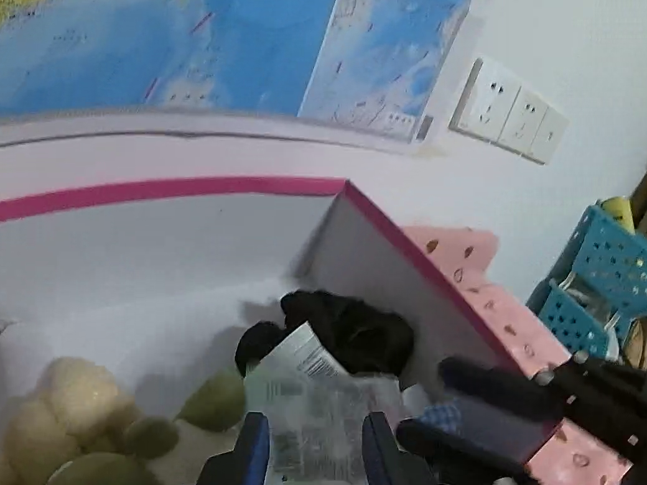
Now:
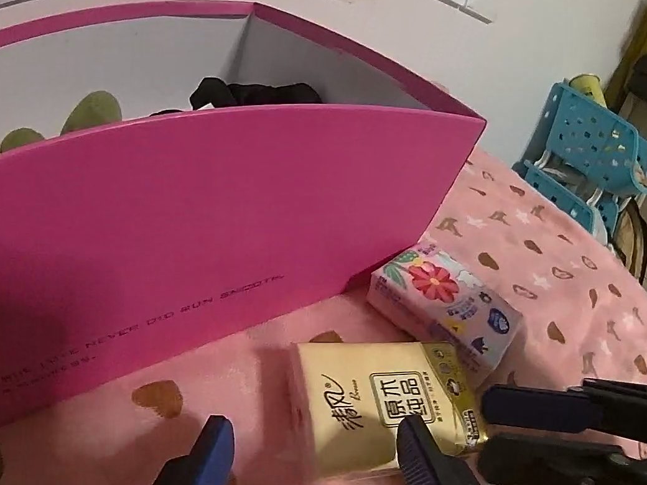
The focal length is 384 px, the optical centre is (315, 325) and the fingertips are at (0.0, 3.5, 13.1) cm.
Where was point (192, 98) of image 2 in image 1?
[284, 303]
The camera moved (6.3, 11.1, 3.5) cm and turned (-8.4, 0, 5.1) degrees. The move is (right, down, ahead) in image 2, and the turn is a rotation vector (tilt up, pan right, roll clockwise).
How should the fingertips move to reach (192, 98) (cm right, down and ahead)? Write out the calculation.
In image 1: (284, 303)
Lens distortion: too large to triangulate
Depth ≈ 22.6 cm
Right of the camera ≈ -8.7 cm
Down from the camera ≈ -16.0 cm
Offset = (right, down, depth) - fingertips = (-8.7, -16.0, 22.6) - (0.0, 3.5, 13.1) = (-8.7, -19.5, 9.5) cm
Between the fingers? no
